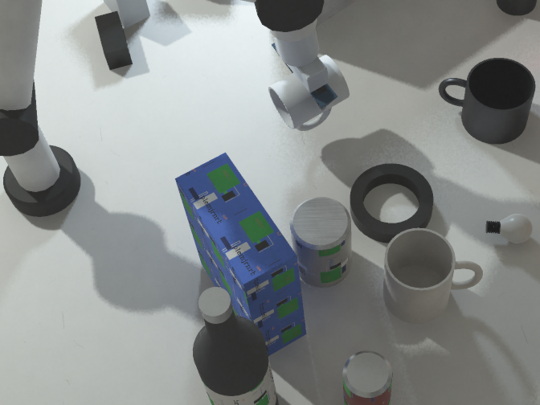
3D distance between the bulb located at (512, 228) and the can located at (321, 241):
0.26 m
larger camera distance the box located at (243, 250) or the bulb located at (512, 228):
The bulb
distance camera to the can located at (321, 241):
1.12 m
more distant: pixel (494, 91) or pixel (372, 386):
Pixel (494, 91)
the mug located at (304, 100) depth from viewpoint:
1.22 m
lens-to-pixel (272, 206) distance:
1.28 m
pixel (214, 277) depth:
1.18 m
